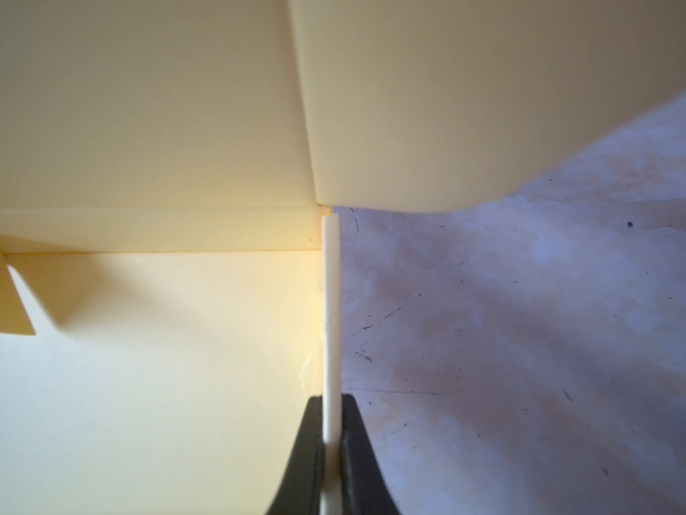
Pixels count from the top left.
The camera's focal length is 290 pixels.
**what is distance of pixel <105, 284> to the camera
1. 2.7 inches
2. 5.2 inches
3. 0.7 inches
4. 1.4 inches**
2

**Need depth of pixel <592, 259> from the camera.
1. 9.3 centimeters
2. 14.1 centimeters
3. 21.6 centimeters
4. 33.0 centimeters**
3

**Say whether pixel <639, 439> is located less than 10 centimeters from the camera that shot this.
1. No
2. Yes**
1

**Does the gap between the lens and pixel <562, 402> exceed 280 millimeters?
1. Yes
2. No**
2

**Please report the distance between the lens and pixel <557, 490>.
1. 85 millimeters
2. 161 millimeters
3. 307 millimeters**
2

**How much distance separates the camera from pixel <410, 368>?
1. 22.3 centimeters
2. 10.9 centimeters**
1

